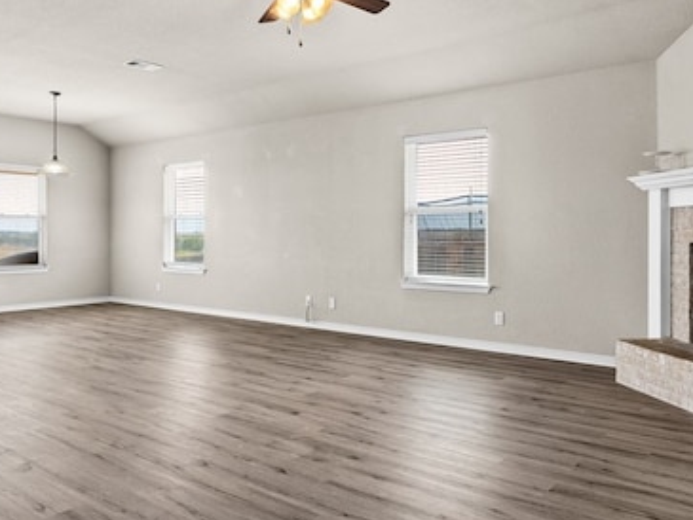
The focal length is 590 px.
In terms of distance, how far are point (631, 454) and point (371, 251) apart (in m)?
4.09

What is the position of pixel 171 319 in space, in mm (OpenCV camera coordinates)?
(-2471, 833, 8108)

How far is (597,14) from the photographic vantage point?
4.74 metres

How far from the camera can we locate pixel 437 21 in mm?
4900

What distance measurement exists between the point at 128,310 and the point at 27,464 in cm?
635

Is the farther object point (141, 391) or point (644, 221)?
point (644, 221)

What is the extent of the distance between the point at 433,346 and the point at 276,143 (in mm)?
3471

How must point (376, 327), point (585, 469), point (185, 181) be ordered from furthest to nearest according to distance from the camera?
point (185, 181) > point (376, 327) > point (585, 469)

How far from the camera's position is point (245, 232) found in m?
8.26

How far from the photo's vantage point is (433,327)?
21.5ft

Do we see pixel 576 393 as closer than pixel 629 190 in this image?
Yes

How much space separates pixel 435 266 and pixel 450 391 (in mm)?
2360

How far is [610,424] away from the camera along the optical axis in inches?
150

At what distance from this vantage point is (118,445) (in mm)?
3241

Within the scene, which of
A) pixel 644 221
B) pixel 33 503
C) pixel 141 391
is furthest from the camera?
pixel 644 221

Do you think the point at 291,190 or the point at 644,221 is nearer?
the point at 644,221

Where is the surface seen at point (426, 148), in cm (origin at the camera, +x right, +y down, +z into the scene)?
(89, -127, 669)

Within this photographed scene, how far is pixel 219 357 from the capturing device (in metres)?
5.64

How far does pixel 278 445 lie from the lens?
3321mm

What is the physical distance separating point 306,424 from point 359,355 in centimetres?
217

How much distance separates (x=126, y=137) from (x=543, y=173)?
6725 mm

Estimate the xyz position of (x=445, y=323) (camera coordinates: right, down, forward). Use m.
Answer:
(1.05, 0.68, 6.49)

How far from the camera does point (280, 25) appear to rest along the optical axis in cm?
498
